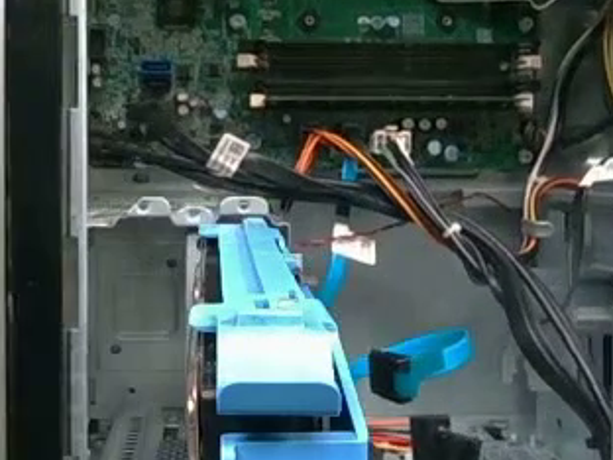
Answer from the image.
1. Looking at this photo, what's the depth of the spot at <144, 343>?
around 43.3 cm
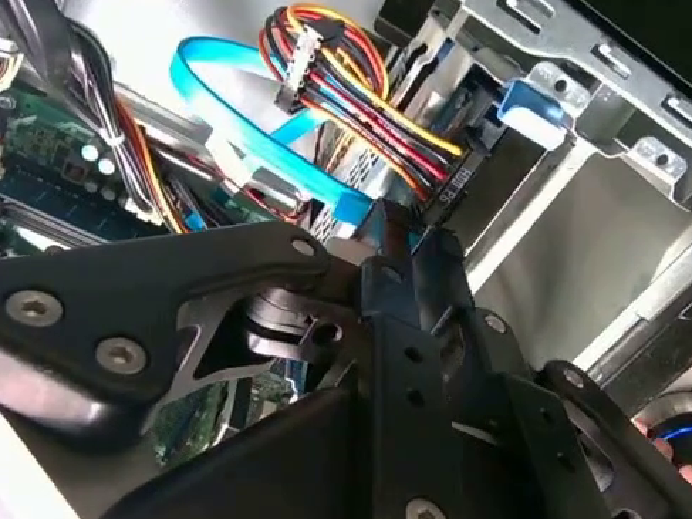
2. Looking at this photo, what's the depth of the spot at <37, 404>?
around 6.7 cm
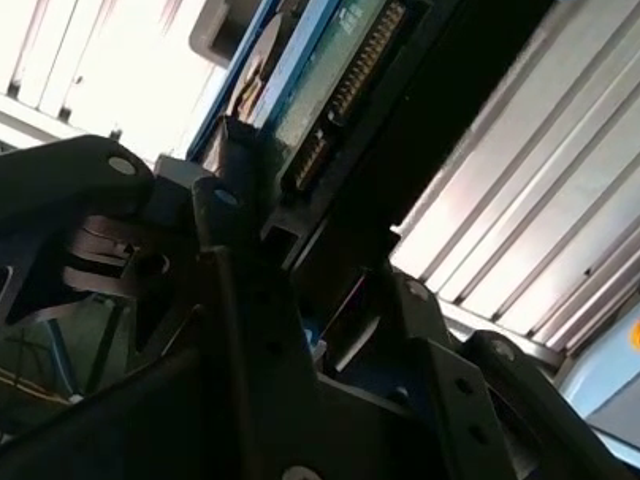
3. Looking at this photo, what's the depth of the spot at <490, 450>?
around 8.9 cm
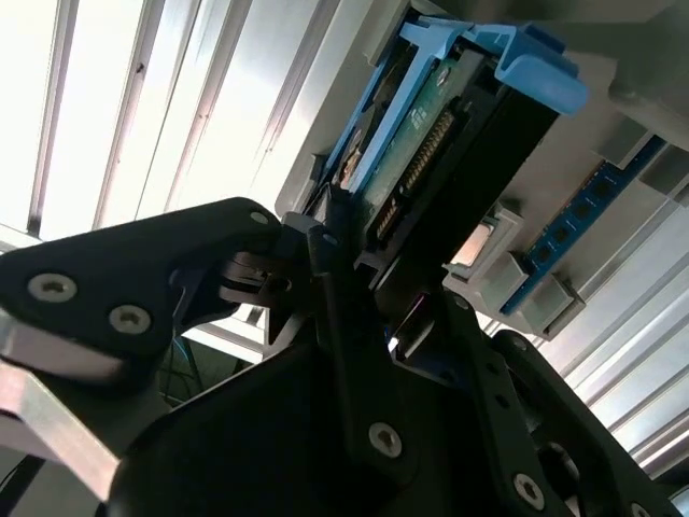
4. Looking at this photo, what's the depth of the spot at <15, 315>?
around 6.0 cm
